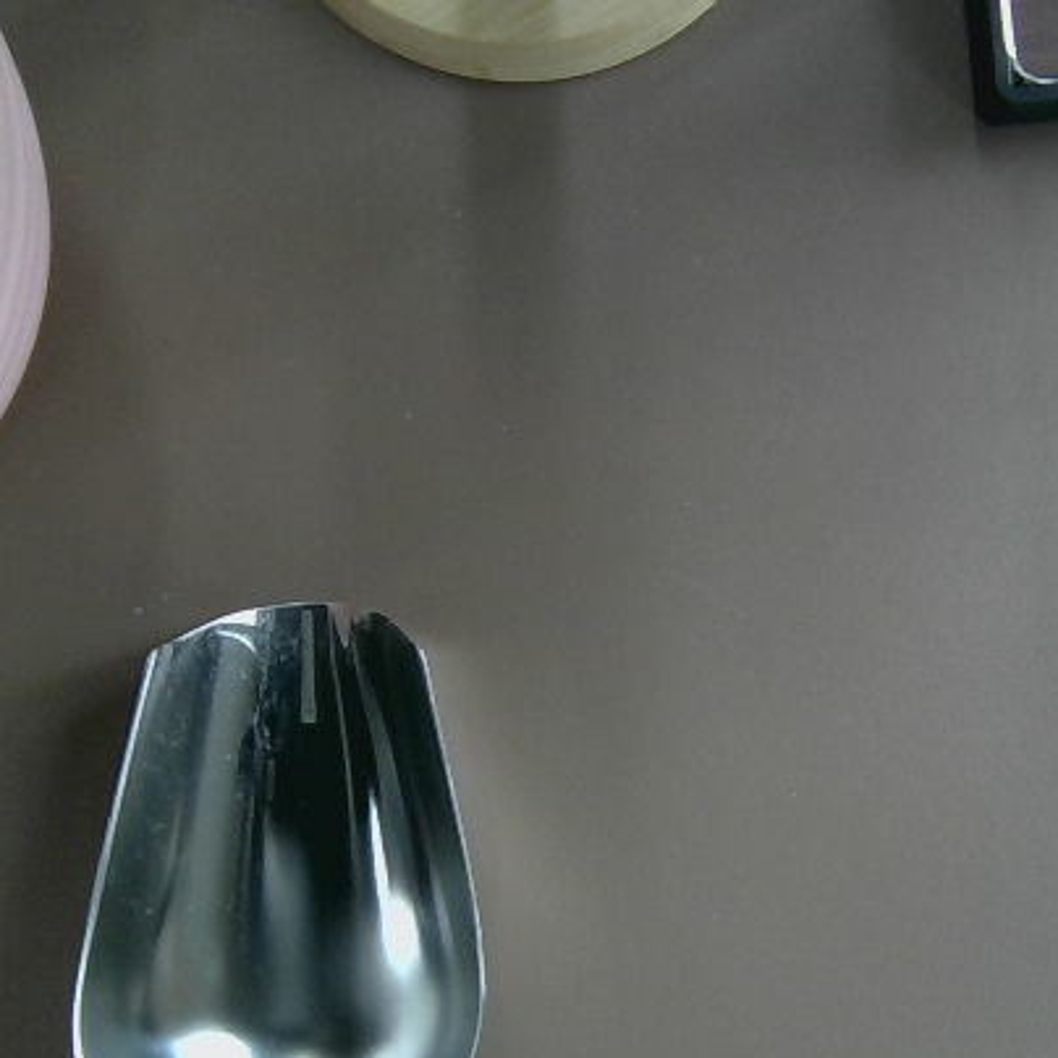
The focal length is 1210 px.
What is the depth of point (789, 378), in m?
0.34
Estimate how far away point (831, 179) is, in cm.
33.6
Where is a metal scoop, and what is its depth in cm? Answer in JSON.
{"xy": [286, 917], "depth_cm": 30.7}
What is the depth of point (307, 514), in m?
0.33
